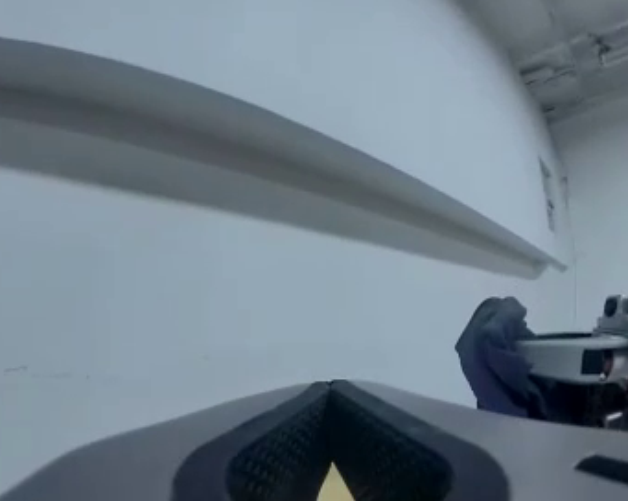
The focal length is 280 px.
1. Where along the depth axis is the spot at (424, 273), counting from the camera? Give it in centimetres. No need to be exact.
Approx. 90 centimetres.
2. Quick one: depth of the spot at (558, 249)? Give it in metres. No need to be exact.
Approx. 1.64 metres.
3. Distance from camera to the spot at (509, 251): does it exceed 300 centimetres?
No.
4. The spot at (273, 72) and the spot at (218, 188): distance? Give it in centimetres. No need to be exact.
Approx. 25 centimetres.
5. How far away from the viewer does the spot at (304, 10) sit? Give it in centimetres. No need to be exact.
Approx. 52 centimetres.
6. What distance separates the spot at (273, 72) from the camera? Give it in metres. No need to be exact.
Approx. 0.46 metres.
